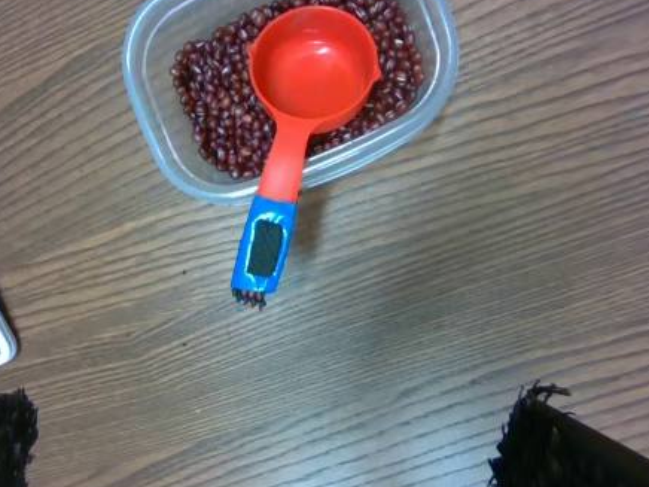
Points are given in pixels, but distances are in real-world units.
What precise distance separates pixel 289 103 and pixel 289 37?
0.114 feet

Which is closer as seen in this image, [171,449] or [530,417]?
[530,417]

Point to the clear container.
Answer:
(142, 67)

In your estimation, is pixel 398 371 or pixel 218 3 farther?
pixel 398 371

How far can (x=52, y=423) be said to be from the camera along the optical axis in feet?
1.129

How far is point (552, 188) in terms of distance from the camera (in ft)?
0.995

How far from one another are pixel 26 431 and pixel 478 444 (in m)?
0.299

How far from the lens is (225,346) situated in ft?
1.077

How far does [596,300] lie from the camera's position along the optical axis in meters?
0.309

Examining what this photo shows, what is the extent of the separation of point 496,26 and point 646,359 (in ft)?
0.721

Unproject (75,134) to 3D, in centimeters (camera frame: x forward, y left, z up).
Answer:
(31.9, 17.4, 7.6)

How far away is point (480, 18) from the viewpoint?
0.970 feet

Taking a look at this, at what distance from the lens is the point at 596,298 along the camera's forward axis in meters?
0.309

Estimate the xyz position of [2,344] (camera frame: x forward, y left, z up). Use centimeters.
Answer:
(32.3, 23.2, -7.3)

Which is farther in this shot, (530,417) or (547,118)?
(547,118)

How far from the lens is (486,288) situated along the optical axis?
312 mm

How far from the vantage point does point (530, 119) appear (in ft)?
0.984

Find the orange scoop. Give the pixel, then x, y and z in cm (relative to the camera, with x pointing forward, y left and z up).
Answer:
(316,67), at (26.8, 0.5, 9.7)

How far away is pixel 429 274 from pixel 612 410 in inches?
5.47
